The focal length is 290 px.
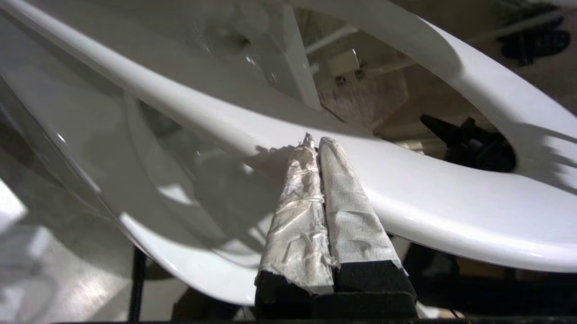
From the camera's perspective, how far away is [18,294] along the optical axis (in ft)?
1.754

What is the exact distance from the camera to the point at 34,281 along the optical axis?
0.550 m

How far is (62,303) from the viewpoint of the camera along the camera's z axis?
1.866 ft

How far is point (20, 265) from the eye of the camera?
53.5cm

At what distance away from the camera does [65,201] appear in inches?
23.22

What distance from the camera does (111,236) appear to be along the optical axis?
63.7cm

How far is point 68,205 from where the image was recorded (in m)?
0.594
